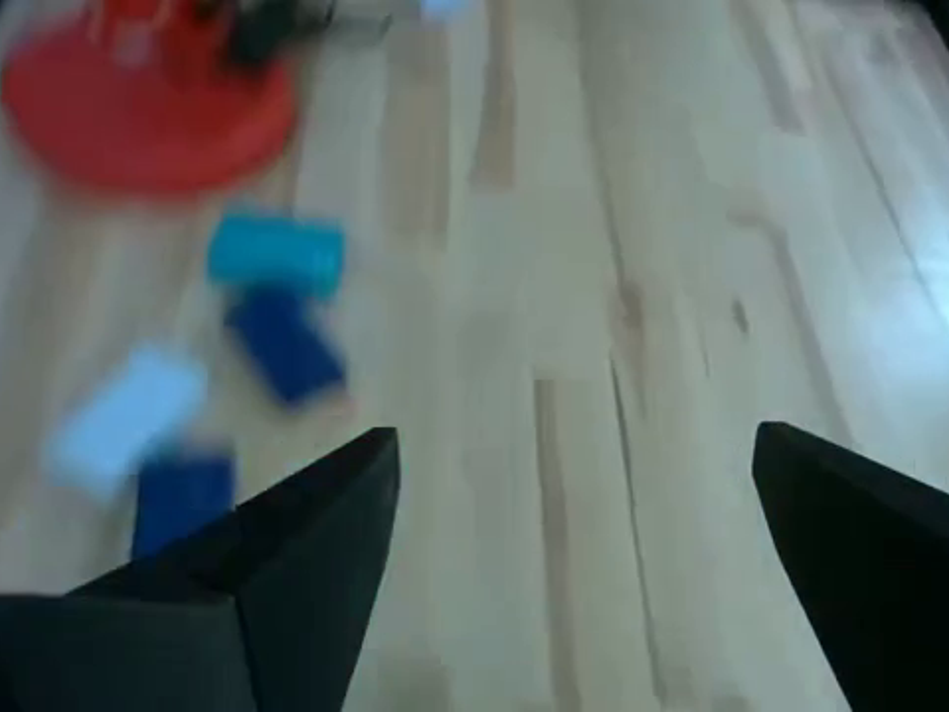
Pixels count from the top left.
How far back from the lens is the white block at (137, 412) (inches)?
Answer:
Roughly 10.9 inches.
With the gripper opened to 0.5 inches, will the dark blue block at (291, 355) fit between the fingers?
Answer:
No.
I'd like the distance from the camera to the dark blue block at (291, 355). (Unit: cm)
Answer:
Roughly 30.1 centimetres.
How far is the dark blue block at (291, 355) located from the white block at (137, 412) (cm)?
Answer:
Roughly 6.7 centimetres.
